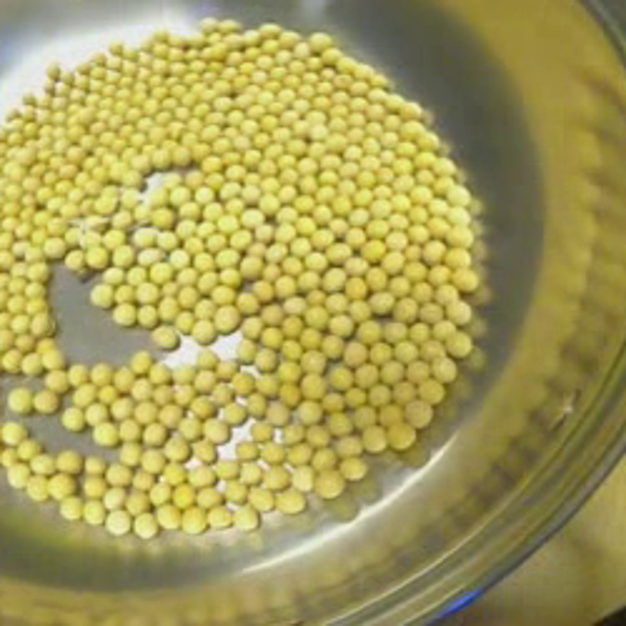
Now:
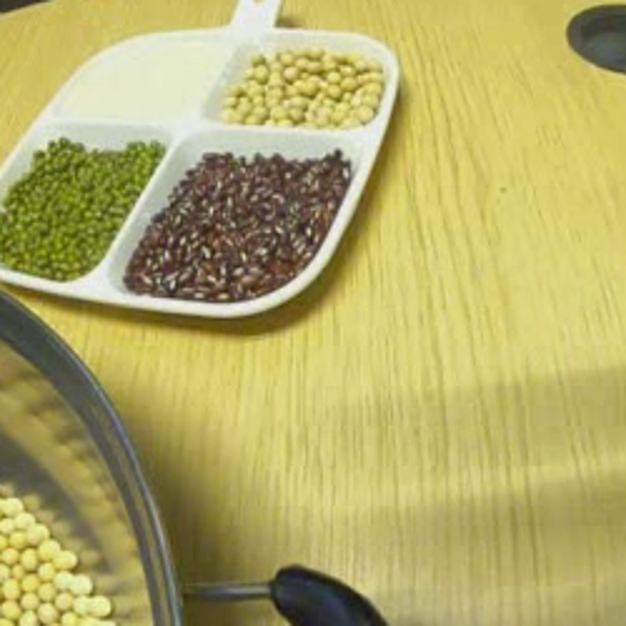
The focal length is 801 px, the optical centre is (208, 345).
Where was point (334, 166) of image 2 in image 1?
out of view
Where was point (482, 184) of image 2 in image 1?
out of view
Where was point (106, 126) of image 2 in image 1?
out of view
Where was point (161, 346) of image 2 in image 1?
out of view
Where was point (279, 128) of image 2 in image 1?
out of view
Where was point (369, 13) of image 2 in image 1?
out of view
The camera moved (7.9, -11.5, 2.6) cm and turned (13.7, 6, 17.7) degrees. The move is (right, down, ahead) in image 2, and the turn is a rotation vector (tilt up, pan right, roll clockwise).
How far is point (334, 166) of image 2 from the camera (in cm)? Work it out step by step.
Match in image 1: out of view, so can't triangulate
Estimated depth: about 28.3 cm
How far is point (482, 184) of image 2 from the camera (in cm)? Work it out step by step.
Match in image 1: out of view, so can't triangulate
Estimated depth: about 27.2 cm
